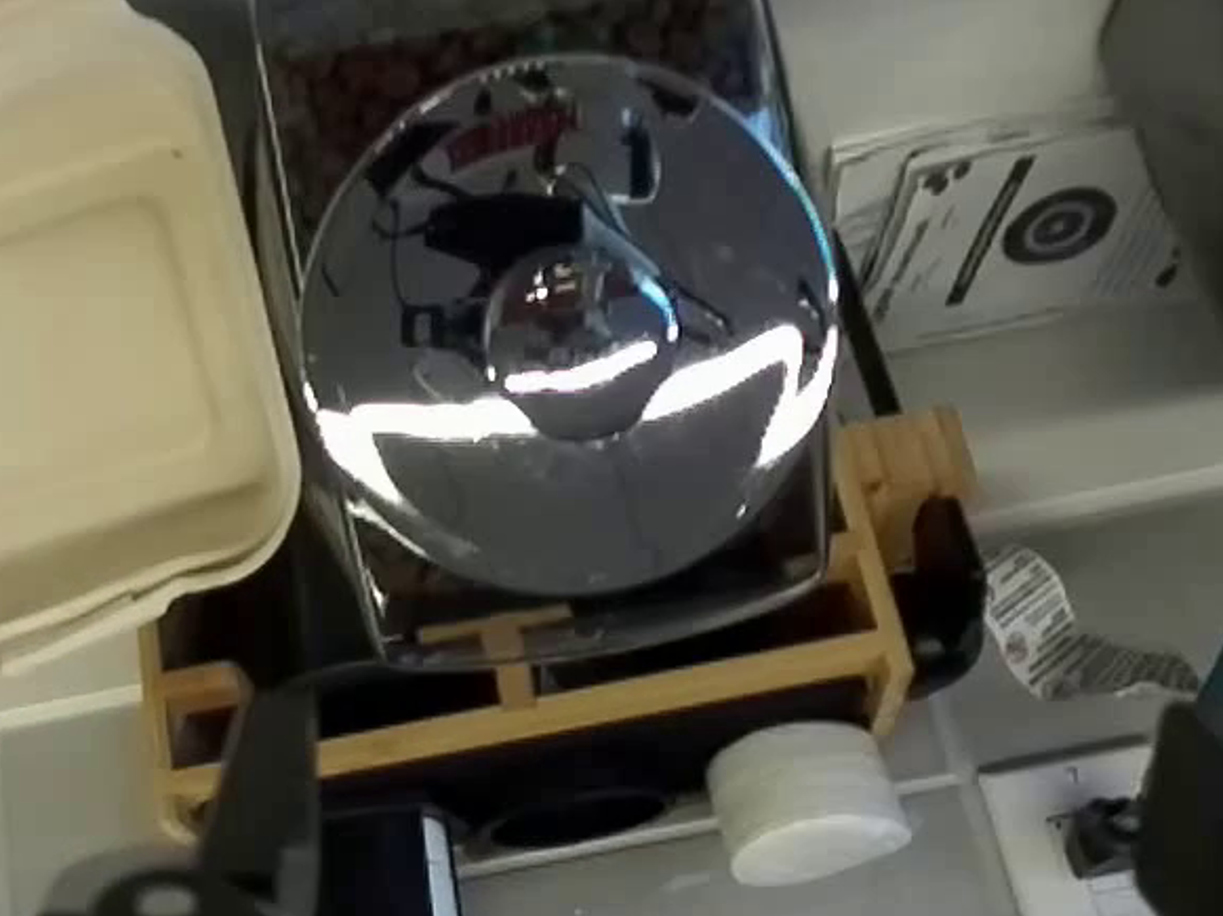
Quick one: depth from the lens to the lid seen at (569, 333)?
I'd say 36 cm.
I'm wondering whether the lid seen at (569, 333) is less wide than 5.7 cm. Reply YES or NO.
NO
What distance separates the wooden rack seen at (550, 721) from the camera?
It's roughly 51 cm from the lens.
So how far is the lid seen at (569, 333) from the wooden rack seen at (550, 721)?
My estimate is 18 cm.
